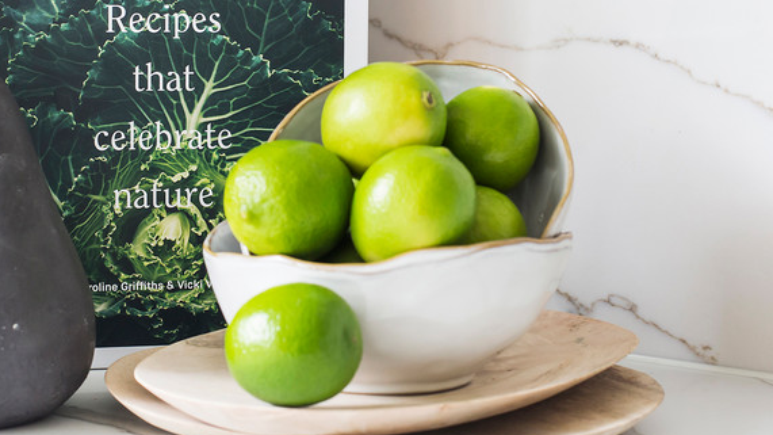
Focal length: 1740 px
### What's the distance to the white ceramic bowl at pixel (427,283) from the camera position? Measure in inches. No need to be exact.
Its depth is about 27 inches.

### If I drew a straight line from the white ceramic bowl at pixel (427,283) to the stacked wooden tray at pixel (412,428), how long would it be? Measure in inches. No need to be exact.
Around 2 inches, point to point.

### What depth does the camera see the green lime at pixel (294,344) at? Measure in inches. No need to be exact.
26 inches, roughly.

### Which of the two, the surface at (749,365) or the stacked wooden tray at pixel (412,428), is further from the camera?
The surface at (749,365) is further.

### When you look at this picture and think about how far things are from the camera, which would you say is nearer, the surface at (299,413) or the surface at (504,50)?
Closer: the surface at (299,413)

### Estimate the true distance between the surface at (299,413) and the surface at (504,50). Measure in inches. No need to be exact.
~11 inches

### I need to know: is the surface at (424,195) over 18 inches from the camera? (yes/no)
yes

